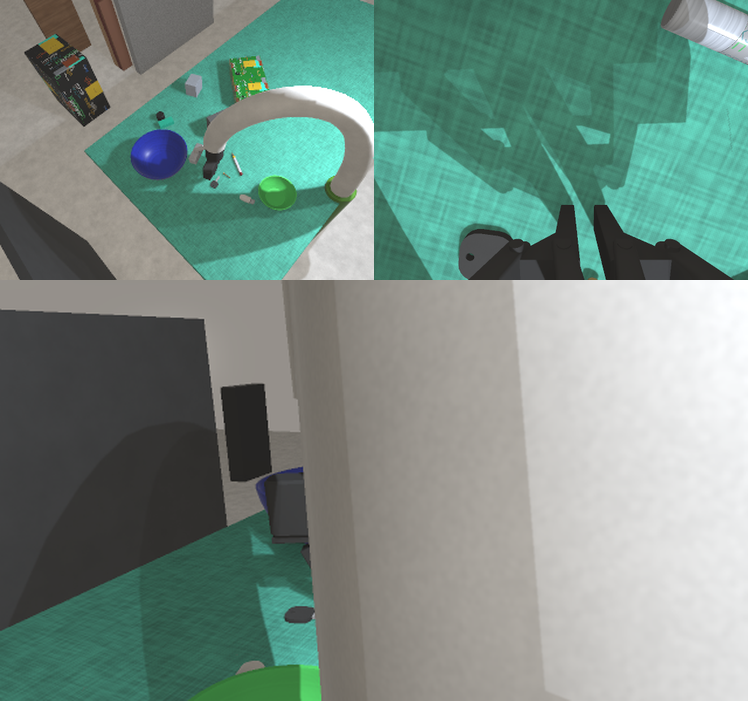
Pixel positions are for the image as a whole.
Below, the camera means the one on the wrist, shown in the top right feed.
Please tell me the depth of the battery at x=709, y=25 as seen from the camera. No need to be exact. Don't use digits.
three inches
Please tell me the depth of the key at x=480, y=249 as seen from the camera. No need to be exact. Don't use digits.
four inches
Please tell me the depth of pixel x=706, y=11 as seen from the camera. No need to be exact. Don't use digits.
three inches
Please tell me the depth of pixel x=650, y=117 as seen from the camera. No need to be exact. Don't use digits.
four inches
